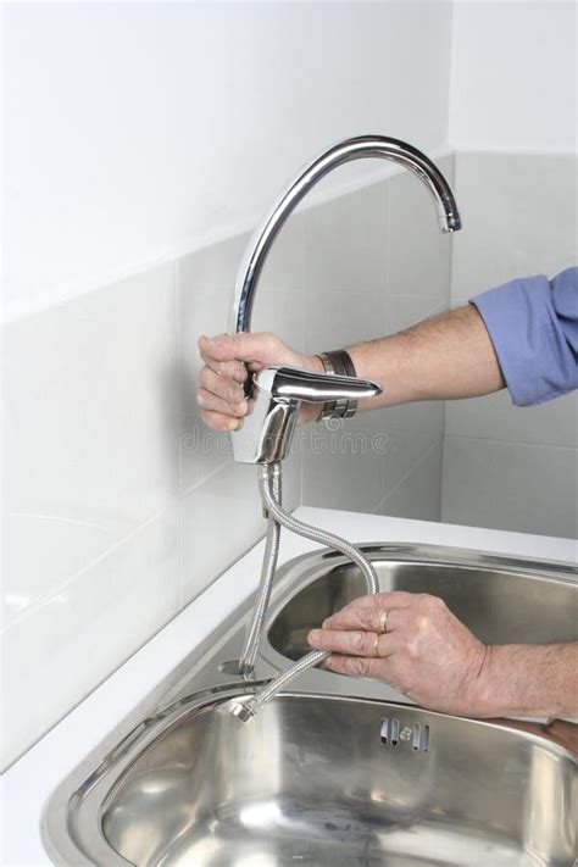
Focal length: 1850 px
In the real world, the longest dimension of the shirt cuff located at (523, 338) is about 13 cm.
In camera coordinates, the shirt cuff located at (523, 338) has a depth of 193 cm.
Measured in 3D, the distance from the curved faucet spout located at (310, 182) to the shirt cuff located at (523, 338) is 42 cm.
